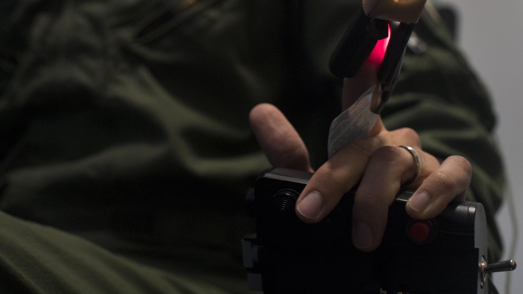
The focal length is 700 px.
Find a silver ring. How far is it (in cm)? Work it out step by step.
Position in the image: (416, 163)
Opposite edges: (411, 147), (413, 180)
Span in pixels = √((413 − 411)² + (180 − 147)²) = 33 px
True span ≈ 1.7 cm
Depth = focal length × true span ÷ span in pixels = 700 × 1.7 ÷ 33 = 36.1 cm
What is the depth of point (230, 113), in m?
0.558
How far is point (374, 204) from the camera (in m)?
0.324
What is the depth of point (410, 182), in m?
0.343
